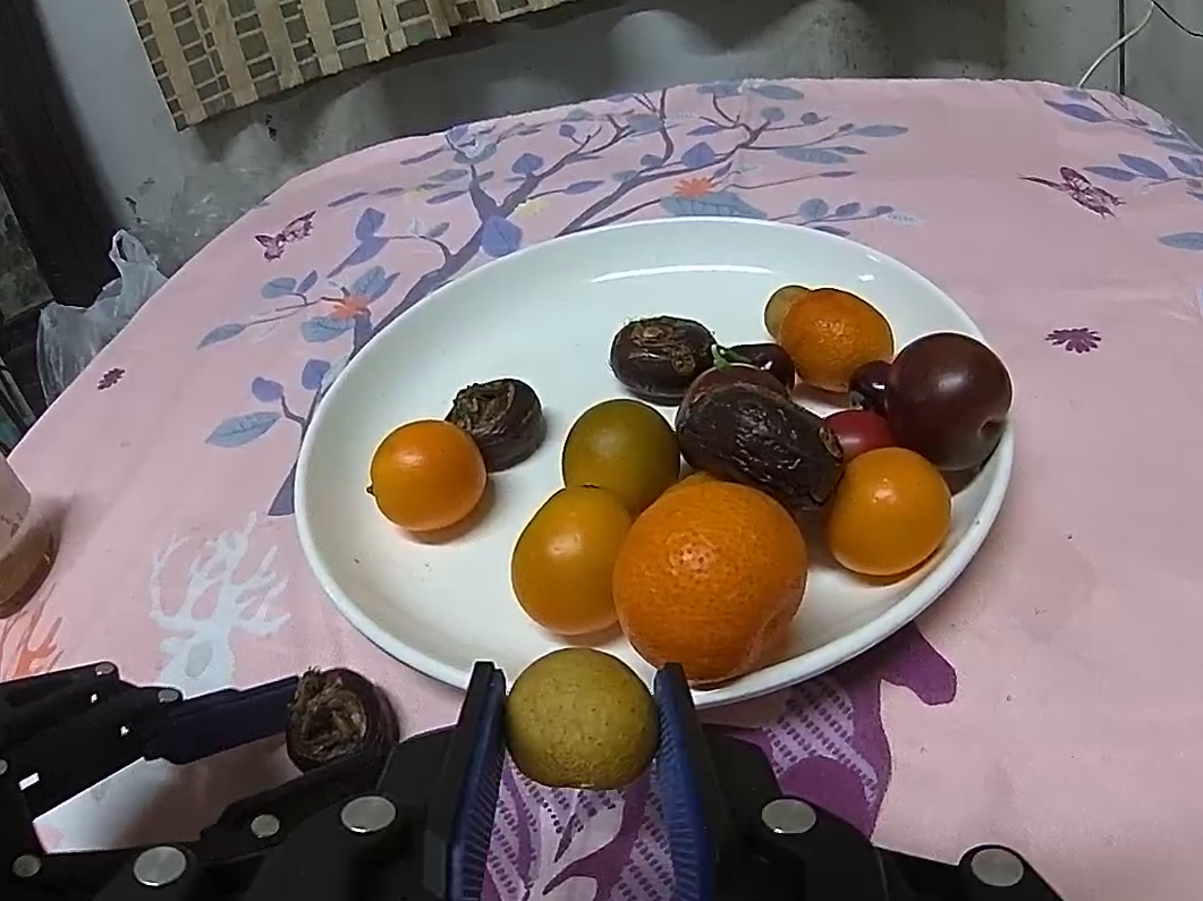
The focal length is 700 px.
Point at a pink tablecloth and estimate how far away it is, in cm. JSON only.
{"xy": [1178, 553], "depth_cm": 16.5}
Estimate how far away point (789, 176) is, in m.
0.399
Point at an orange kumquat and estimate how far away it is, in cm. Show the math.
Position in the image: (426, 474)
Opposite edges: (369, 478), (488, 478)
Span in pixels = 488 - 369 = 119 px
Actual span ~ 4.1 cm
Distance = focal length * actual span / span in pixels = 700 * 4.1 / 119 = 24.1 cm
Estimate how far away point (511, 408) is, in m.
0.254
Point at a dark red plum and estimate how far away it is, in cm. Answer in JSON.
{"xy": [951, 400], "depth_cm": 17.6}
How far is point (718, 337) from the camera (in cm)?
29.0
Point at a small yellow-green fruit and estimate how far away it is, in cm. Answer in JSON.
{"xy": [579, 717], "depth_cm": 10.8}
